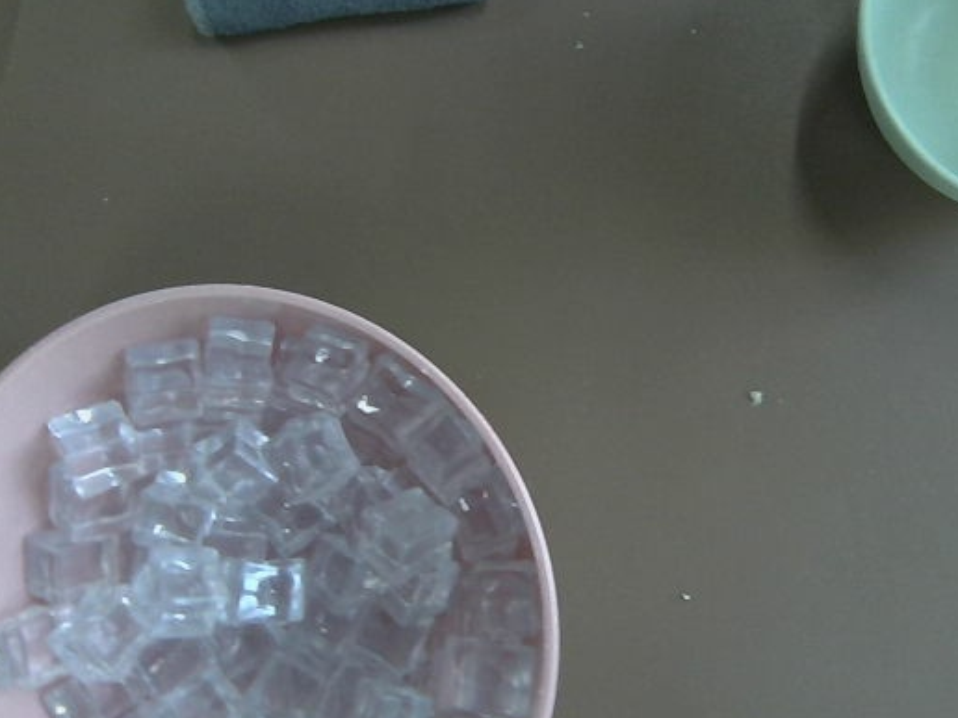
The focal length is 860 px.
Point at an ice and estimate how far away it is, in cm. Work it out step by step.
Position in the image: (65, 566)
Edges: (25, 565), (119, 565)
Span in pixels = 119 − 25 = 94 px
True span ≈ 3.1 cm
Distance from the camera = focal length × true span ÷ span in pixels = 860 × 3.1 ÷ 94 = 28.4 cm
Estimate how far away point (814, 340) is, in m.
0.339
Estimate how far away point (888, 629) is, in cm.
33.2
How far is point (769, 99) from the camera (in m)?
0.346
